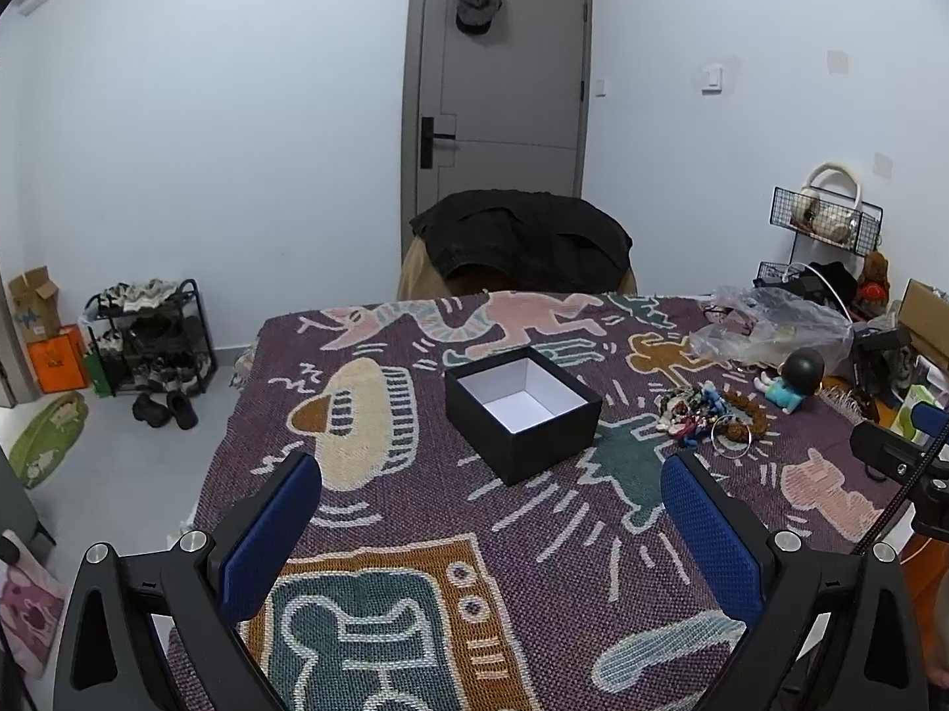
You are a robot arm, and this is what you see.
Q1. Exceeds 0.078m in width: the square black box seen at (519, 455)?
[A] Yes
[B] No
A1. [A]

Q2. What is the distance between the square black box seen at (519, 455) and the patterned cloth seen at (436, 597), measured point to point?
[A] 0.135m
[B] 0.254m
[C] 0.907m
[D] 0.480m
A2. [A]

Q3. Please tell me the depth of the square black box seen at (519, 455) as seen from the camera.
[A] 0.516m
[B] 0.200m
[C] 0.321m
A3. [C]

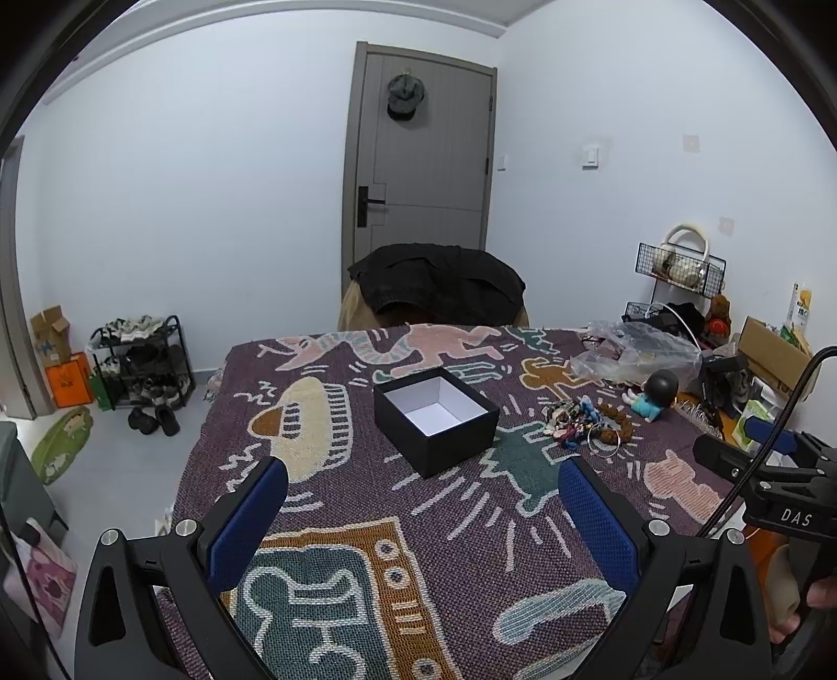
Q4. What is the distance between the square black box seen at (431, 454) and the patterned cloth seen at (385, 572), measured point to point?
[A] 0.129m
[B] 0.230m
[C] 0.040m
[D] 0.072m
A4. [A]

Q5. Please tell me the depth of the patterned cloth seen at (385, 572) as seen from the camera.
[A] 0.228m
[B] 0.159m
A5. [A]

